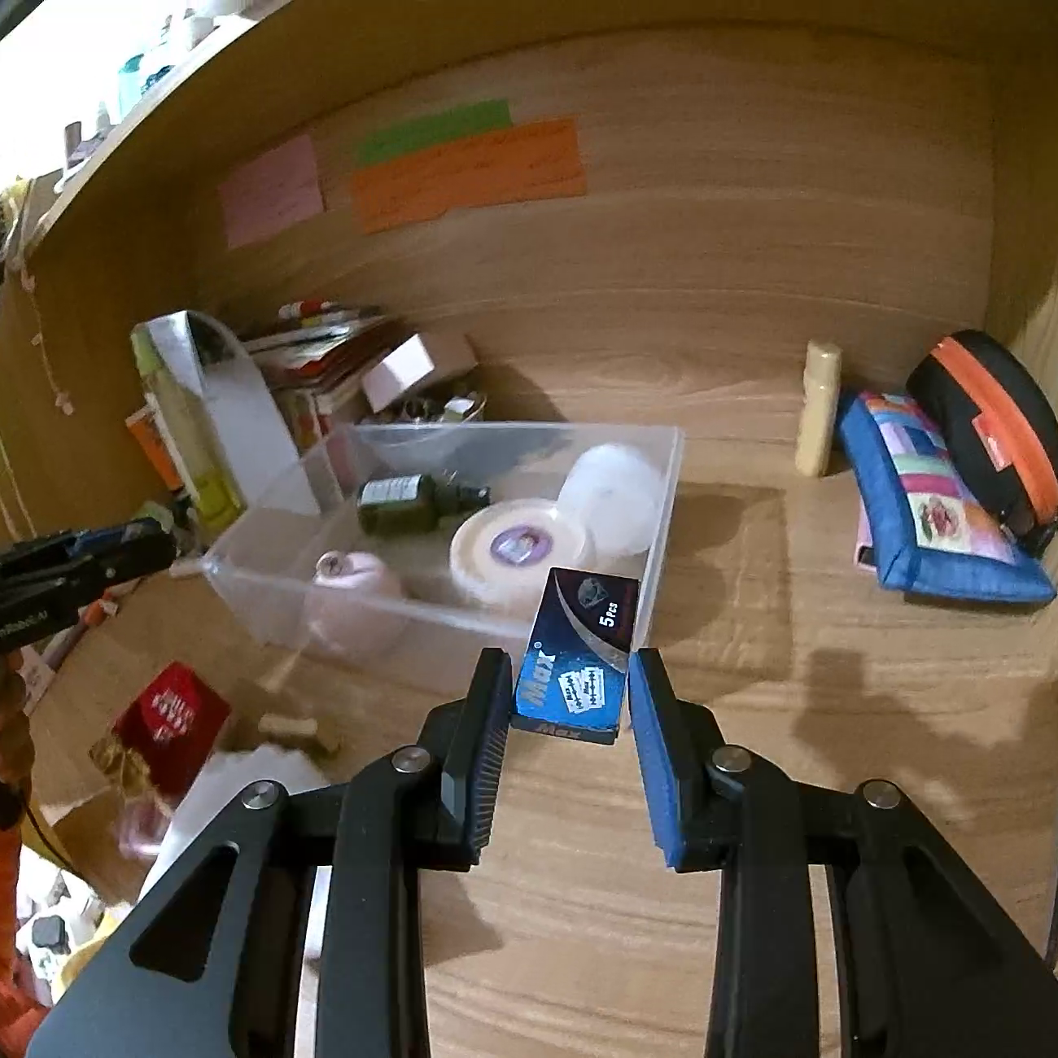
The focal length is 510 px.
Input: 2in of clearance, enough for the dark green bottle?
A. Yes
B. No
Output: A. Yes
